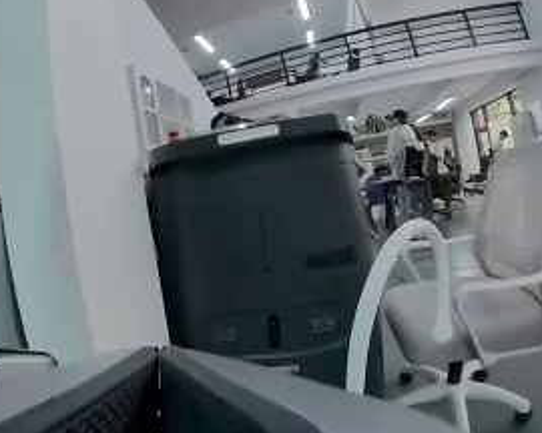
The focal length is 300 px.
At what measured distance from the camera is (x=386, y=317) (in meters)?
1.039

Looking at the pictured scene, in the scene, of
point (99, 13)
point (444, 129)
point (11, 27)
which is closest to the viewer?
point (11, 27)

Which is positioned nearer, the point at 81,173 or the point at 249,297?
the point at 81,173

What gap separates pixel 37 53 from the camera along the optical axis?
373mm

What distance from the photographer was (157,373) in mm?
96

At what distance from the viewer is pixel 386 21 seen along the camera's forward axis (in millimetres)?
5194

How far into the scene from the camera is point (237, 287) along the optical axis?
27.41 inches

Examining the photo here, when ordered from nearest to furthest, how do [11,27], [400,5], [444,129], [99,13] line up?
[11,27] < [99,13] < [400,5] < [444,129]

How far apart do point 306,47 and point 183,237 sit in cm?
601.2

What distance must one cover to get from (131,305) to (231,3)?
621.5 centimetres

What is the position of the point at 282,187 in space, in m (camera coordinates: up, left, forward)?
(0.064, -0.025, 0.688)

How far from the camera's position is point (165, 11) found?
192.78 inches

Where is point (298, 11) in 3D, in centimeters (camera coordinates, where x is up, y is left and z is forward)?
(396.5, -75.3, 545.6)

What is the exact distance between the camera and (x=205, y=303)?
27.47 inches

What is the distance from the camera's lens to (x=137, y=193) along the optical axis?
60.0 cm

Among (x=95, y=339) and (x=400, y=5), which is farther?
(x=400, y=5)

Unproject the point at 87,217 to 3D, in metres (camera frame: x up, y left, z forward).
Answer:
(-0.004, 0.300, 0.439)

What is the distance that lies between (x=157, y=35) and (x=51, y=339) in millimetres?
2767

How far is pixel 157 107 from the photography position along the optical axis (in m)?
2.070

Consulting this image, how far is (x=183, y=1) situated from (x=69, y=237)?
20.500ft

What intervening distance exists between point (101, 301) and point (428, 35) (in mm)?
6388

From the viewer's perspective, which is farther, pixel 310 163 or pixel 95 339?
pixel 310 163

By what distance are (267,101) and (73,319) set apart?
5449 mm
